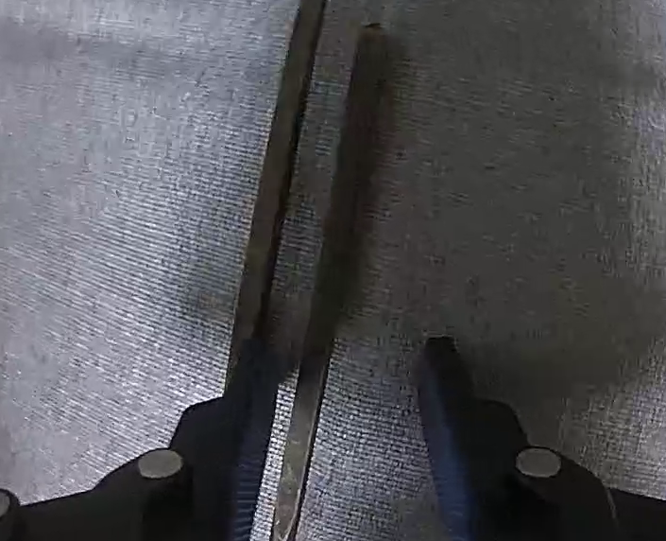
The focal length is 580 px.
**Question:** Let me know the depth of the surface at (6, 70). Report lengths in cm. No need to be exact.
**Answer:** Approximately 17 centimetres.

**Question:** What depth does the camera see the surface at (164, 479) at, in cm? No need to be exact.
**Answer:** Approximately 8 centimetres.

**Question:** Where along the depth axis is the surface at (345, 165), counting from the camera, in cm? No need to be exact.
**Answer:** Approximately 14 centimetres.

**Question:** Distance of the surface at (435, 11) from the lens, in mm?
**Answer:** Approximately 141 millimetres.

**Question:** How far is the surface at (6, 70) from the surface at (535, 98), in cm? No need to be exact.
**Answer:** Approximately 17 centimetres.

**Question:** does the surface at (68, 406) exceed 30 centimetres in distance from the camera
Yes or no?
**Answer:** No.

